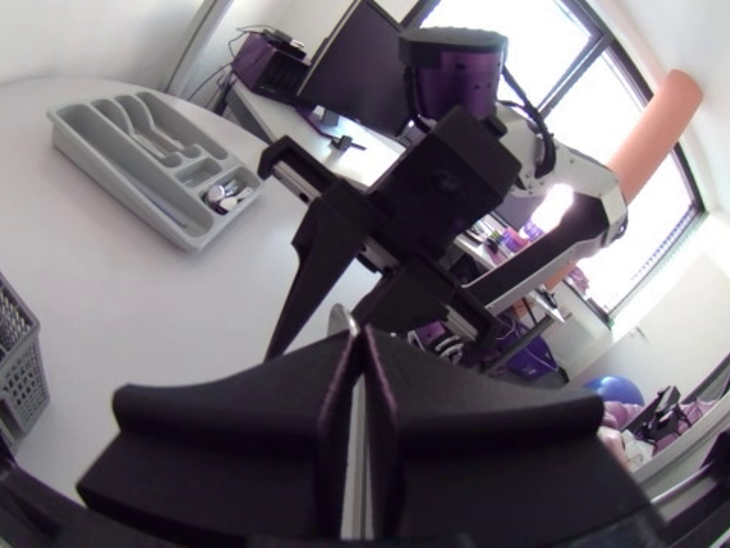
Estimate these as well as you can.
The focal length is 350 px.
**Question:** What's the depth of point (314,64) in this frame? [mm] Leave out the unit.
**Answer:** 1023

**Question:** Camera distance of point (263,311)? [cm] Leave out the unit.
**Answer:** 45.5

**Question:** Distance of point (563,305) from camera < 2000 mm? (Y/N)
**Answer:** N

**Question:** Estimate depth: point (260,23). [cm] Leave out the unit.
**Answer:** 148.1

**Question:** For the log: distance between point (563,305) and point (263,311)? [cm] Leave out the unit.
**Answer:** 298.8

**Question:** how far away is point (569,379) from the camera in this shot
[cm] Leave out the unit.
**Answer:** 296.6

